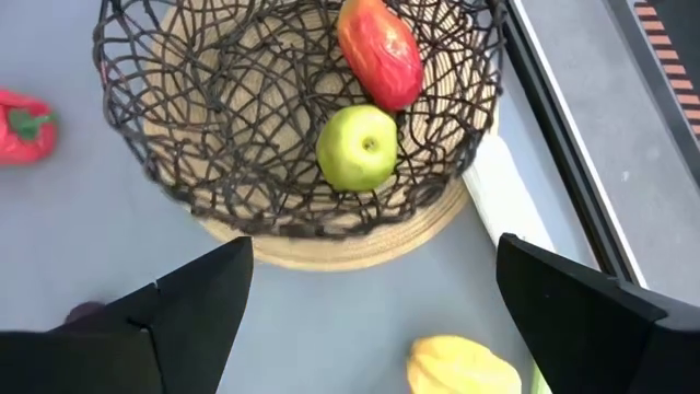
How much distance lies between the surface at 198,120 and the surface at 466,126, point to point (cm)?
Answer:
Around 25.4 cm, point to point.
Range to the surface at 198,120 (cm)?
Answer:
Somewhere near 35.3 cm.
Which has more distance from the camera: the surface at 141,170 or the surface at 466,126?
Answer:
It's the surface at 141,170.
